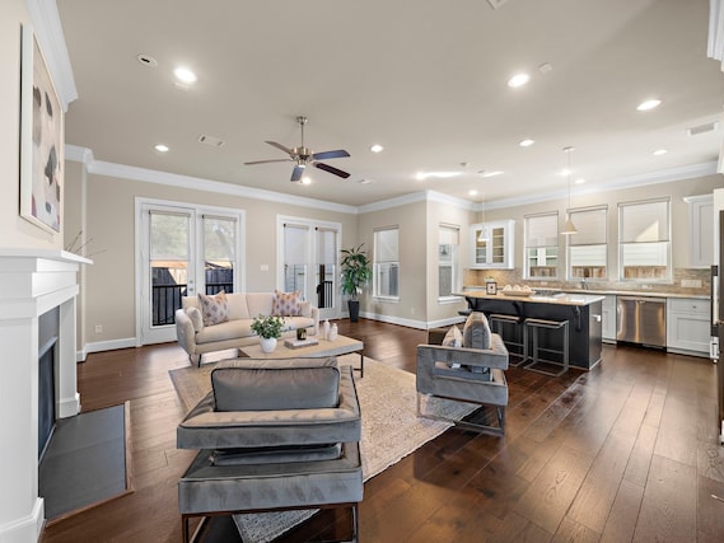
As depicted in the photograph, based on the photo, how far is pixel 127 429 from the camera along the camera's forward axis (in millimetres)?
2555

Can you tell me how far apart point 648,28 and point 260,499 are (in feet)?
11.8

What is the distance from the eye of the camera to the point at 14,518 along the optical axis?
4.45 ft

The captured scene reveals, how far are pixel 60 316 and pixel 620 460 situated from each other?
454 centimetres

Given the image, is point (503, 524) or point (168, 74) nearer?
point (503, 524)

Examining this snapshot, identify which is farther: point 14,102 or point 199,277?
point 199,277

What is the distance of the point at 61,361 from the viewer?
8.98 feet

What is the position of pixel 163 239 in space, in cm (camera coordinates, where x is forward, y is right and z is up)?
(538, -346, 55)

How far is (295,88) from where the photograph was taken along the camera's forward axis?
2.80 m

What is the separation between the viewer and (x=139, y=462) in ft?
7.04

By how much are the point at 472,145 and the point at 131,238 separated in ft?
17.8

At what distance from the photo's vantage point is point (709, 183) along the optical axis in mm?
4835

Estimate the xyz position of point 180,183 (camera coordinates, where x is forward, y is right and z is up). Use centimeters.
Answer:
(546, -322, 155)

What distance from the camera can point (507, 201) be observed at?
7216mm

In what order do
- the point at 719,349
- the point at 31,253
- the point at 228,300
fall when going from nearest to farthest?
the point at 31,253 < the point at 719,349 < the point at 228,300

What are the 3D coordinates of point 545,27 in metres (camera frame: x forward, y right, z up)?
(2.08, 1.23, 1.64)

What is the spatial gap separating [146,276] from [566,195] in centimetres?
803

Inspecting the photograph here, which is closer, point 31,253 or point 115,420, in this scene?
point 31,253

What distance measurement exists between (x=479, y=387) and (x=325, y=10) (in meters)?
2.89

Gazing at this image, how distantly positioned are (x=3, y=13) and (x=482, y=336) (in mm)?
3422

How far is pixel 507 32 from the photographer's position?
213 centimetres

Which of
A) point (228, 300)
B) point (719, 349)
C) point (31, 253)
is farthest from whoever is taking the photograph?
point (228, 300)

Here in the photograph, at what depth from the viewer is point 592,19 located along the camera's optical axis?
2.02 metres
